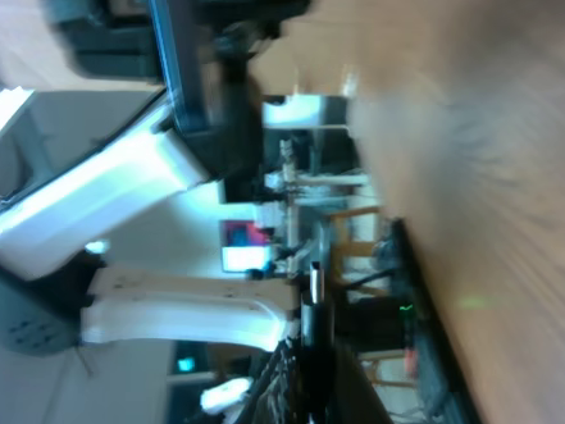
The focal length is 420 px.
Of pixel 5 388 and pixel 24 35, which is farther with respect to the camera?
pixel 5 388

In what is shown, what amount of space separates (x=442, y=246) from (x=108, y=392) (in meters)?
4.36

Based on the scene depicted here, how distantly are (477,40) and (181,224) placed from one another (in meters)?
3.53

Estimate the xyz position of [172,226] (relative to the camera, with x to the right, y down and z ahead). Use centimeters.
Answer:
(-93.2, 12.0, 369.3)

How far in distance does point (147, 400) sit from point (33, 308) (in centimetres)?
419.2

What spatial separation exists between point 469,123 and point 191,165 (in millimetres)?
244

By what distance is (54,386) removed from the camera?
3823 millimetres

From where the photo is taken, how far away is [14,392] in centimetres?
346.7

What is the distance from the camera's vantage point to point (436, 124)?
0.43 m

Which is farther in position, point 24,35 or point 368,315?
point 24,35

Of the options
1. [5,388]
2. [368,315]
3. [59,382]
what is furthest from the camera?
[59,382]

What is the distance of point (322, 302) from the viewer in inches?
3.72

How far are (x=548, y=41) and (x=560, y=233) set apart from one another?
125mm

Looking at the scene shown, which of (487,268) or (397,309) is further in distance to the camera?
(397,309)

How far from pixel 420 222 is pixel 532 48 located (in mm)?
250

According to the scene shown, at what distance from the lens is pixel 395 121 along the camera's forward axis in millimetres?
563

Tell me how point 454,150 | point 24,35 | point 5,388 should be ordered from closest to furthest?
point 454,150, point 24,35, point 5,388

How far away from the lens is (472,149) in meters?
0.35

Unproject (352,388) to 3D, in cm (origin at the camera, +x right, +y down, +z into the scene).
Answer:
(1.2, 3.0, 6.8)

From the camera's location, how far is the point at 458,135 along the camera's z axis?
1.254 feet

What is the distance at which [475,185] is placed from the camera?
35.2cm

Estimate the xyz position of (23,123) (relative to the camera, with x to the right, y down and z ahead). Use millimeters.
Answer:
(-2022, -698, 3479)

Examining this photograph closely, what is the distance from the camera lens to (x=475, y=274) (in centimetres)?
35.7
